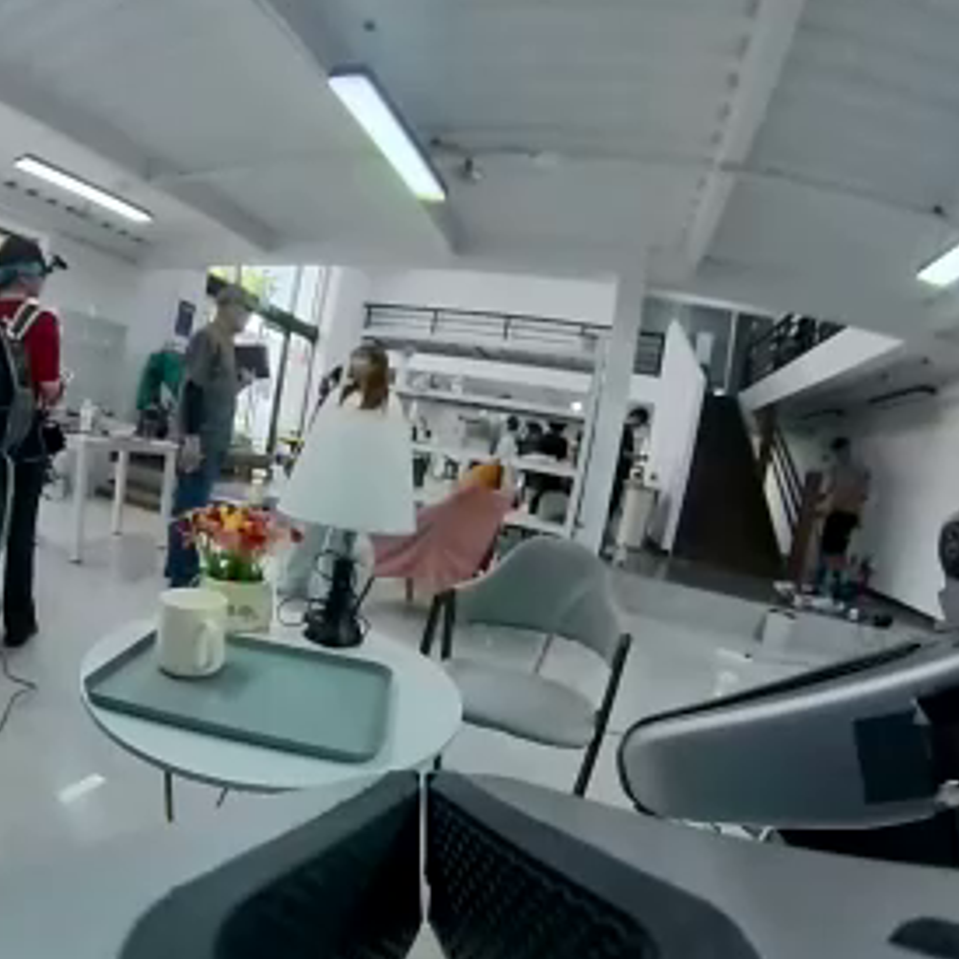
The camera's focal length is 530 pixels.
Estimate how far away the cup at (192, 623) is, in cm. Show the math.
True size ≈ 10.4 cm
Edge pixels: (192, 589), (192, 677)
Size in the image = 677 - 589 = 88 px
Depth = focal length * true size / size in the image = 530 * 10.4 / 88 = 62.6 cm
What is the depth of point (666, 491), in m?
5.40
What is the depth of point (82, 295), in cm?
445.7
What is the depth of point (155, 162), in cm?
325.9
